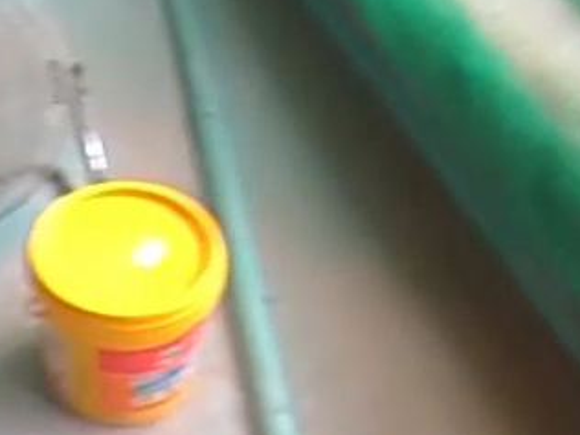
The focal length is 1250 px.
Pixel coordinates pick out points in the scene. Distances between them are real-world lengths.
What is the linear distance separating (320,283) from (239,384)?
0.250 m

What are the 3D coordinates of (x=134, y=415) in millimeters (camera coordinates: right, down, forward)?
(-211, 271, 1689)

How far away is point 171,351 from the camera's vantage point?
160.7cm

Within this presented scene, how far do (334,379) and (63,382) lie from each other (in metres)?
0.392

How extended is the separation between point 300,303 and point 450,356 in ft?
0.799

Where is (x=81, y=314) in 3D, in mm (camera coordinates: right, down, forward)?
(-258, 121, 1531)

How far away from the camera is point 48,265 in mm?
1528

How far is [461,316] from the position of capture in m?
1.952

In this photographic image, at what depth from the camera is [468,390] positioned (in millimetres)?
1900

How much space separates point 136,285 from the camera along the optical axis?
60.93 inches

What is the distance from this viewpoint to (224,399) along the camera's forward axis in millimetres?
1716

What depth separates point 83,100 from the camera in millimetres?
1951

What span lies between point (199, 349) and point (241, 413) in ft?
0.359

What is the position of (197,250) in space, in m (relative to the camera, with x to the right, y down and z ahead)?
(-0.120, 0.043, 1.611)

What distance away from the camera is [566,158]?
184.1 cm

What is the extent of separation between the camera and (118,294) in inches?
60.10

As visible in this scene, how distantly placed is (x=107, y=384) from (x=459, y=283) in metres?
0.599

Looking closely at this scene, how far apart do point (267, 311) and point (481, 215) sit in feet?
1.095
